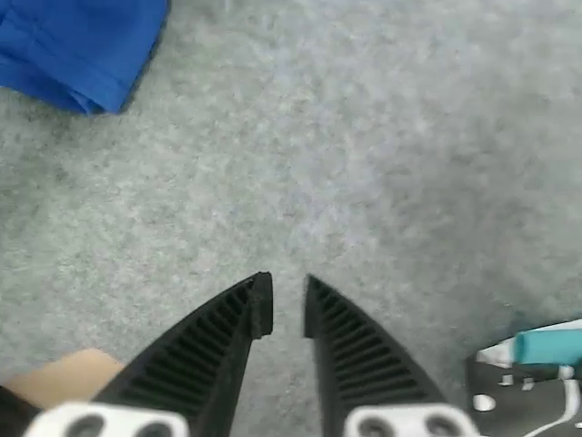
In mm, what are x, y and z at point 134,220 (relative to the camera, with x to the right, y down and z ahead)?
(-103, 1, 255)

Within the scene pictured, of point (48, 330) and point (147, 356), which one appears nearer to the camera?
point (147, 356)

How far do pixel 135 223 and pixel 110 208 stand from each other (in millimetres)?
17

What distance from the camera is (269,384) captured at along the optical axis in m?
0.282

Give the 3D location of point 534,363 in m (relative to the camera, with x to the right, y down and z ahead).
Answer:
(0.152, 0.094, 0.267)

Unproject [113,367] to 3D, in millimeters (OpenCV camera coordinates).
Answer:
(-121, 96, 268)

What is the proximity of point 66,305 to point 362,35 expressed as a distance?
24.8 centimetres

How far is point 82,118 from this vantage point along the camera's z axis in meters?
0.243

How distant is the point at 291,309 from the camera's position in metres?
0.276

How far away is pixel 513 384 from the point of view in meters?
0.259

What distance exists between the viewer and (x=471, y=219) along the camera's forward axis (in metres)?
0.278

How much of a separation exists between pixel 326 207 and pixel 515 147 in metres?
0.132

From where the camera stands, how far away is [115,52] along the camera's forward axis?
231mm

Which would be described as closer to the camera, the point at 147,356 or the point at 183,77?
the point at 147,356

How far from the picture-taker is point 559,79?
0.884 feet

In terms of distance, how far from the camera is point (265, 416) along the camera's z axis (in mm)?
285

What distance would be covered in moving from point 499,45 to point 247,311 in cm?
24.5

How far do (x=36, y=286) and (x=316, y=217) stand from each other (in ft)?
0.587

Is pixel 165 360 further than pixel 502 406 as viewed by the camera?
No

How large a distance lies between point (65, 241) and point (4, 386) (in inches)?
4.00

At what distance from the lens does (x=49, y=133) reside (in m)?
0.242
